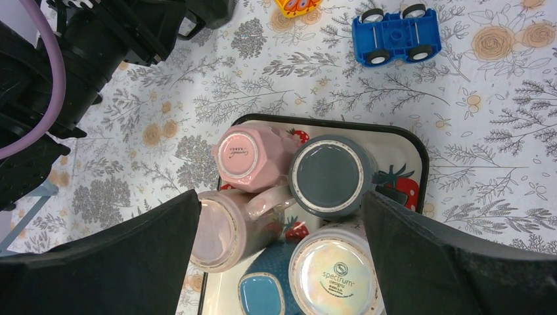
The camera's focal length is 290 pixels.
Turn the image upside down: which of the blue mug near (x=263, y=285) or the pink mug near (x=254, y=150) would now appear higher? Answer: the blue mug
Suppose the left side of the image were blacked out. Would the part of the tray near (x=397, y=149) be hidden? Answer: no
